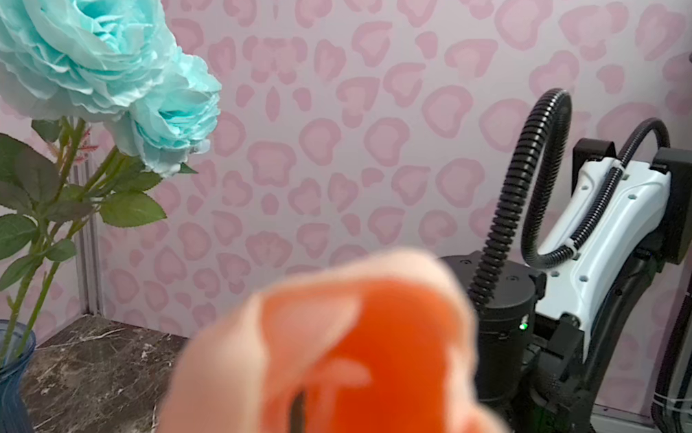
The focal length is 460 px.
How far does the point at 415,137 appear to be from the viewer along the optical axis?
73.5 cm

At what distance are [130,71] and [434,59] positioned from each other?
585 millimetres

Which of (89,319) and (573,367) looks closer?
(573,367)

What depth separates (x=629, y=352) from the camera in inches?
29.47

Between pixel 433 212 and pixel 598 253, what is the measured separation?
39.2 cm

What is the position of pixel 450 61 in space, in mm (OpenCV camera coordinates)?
(145, -210, 702)

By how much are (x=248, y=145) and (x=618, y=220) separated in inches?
22.23

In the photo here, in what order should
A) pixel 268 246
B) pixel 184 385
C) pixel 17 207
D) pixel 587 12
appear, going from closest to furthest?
1. pixel 184 385
2. pixel 17 207
3. pixel 587 12
4. pixel 268 246

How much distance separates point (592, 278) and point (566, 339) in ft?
0.202

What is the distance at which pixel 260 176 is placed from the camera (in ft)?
2.612

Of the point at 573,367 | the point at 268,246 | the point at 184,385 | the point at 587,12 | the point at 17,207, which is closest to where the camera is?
the point at 184,385

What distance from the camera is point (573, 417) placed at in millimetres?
306

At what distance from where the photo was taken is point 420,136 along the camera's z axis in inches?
28.85

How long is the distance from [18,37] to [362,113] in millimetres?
602

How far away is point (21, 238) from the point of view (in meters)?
0.275

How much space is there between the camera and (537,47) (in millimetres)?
681

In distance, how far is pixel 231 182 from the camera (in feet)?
2.654

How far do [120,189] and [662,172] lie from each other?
0.444 meters

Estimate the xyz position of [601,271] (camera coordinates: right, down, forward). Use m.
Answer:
(0.185, 0.038, 0.366)

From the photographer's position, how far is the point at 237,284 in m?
0.856

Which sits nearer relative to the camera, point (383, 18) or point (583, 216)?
point (583, 216)

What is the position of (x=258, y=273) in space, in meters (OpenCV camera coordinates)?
(-0.168, 0.101, 0.843)

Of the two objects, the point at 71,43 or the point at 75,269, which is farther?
the point at 75,269
